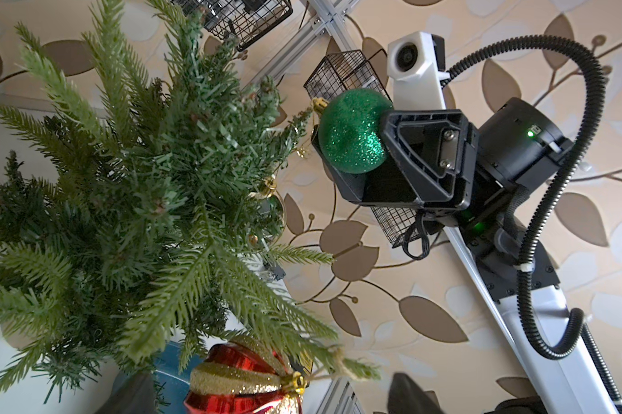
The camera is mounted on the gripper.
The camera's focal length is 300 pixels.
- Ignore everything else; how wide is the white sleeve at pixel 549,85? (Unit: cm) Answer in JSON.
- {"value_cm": null}
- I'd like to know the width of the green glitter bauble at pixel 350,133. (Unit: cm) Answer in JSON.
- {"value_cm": 4.5}
